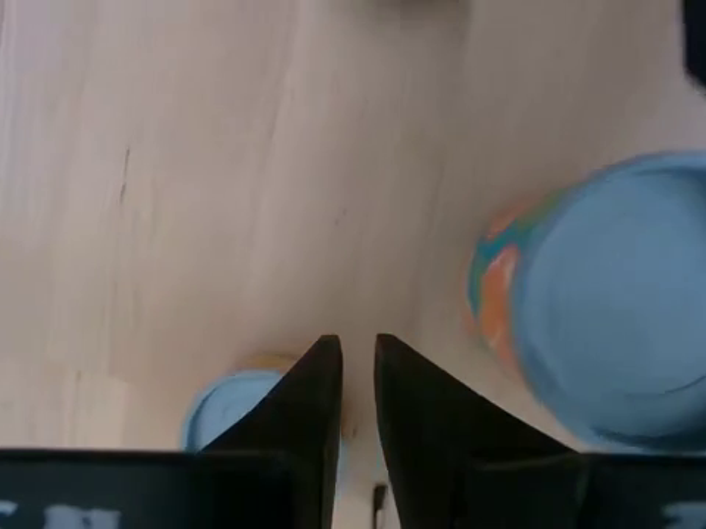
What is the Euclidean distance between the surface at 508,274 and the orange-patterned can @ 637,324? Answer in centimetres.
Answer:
3.1
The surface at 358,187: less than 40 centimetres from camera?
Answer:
Yes
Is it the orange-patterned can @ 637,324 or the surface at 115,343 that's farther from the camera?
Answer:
surface at 115,343
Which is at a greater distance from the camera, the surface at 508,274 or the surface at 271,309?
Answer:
surface at 271,309
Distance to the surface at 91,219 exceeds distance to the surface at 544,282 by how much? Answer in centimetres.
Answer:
11.0
